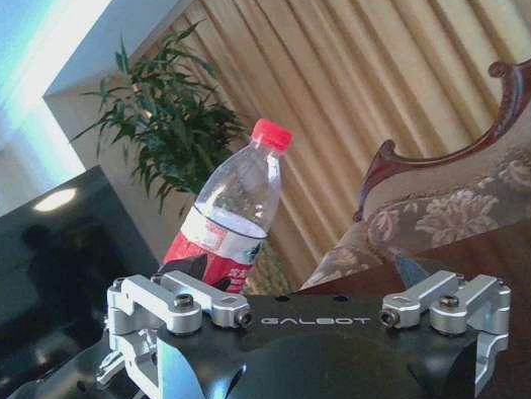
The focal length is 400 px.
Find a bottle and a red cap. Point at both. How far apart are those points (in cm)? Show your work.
Bottle: pixel (225, 227), depth: about 30.6 cm
Red cap: pixel (268, 132), depth: about 31.0 cm
Gap in the image plane: about 8.1 cm
Depth gap = 31.0 - 30.6 = 0.4 cm
Total distance = sqrt(gap in the image plane^2 + depth gap^2) = sqrt(8.1^2 + 0.4^2) = 8.1 cm
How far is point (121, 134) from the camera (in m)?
2.237
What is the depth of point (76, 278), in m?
2.324
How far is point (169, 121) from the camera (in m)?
2.218
